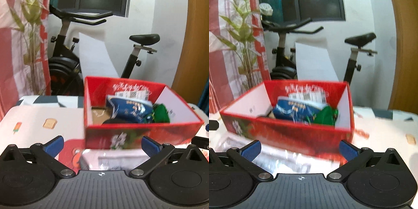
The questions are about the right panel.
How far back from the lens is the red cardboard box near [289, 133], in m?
0.197
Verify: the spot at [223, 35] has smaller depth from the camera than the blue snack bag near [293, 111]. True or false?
False.
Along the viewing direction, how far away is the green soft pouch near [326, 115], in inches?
11.8
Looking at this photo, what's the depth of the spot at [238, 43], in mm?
562
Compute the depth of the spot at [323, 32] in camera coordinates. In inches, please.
39.5
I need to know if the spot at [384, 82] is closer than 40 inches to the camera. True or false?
True.
